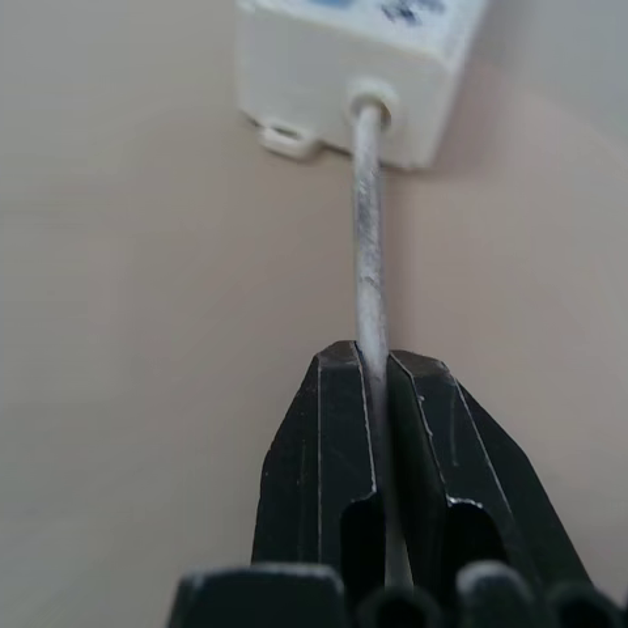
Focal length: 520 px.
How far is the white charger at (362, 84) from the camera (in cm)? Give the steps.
Actual size ≈ 5.5 cm
Edges: (238, 84), (458, 84)
Size in pixels = 458 - 238 = 220 px
Depth = focal length · actual size / size in pixels = 520 · 5.5 / 220 = 13.0 cm
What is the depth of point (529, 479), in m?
0.064
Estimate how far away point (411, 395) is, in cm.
7.4
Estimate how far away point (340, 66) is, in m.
0.126
